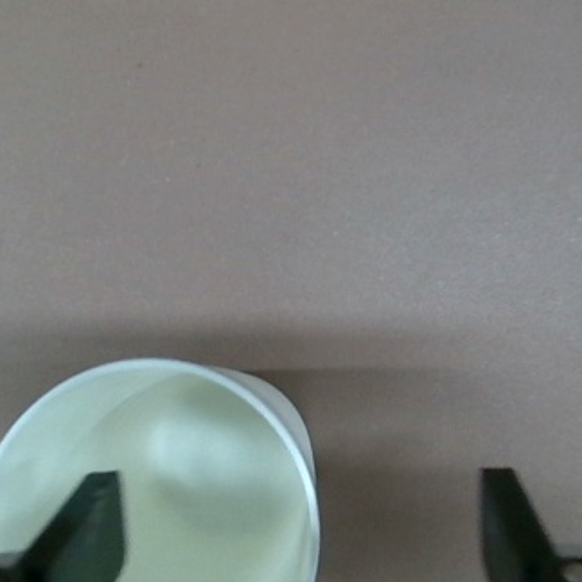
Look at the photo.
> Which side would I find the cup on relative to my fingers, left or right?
Left
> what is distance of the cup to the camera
22.1 centimeters
